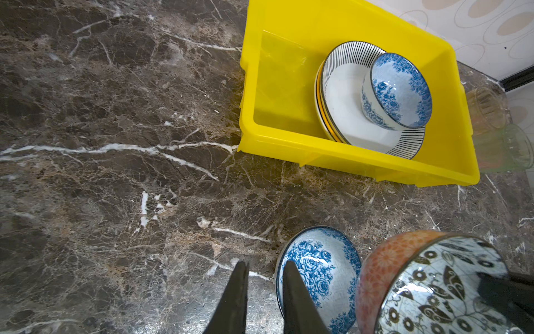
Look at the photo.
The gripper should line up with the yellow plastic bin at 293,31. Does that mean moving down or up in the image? up
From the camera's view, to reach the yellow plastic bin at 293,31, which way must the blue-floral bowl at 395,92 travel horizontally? left
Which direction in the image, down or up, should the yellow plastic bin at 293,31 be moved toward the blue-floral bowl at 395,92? down
